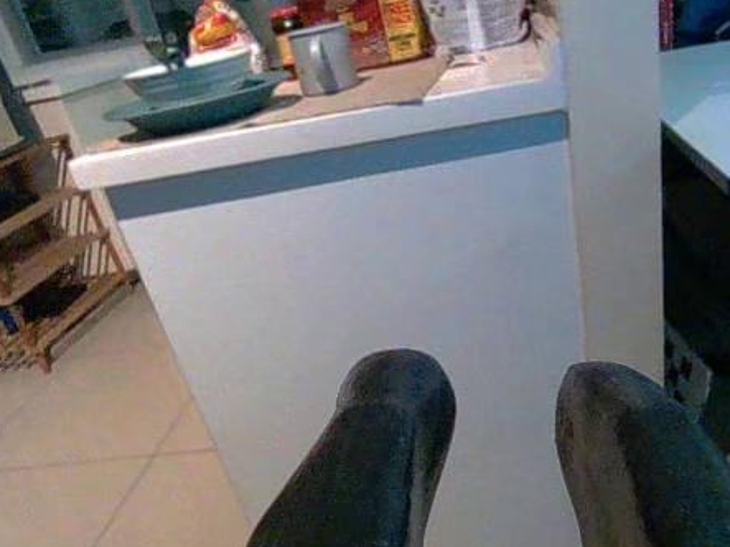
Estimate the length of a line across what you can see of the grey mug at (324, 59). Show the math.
Physical size ≈ 7.1 cm
Opposite edges: (296, 65), (351, 54)
Size in pixels = √((351 - 296)² + (65 - 54)²) = 56 px
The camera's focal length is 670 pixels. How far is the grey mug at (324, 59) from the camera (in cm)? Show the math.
Distance = focal length × physical size / size in pixels = 670 × 7.1 / 56 = 84.9 cm
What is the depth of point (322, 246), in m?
0.796
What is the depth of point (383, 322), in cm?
84.3
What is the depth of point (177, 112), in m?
0.760
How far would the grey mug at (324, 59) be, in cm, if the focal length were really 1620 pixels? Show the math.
Distance = focal length × physical size / size in pixels = 1620 × 7.1 / 56 = 205.4 cm
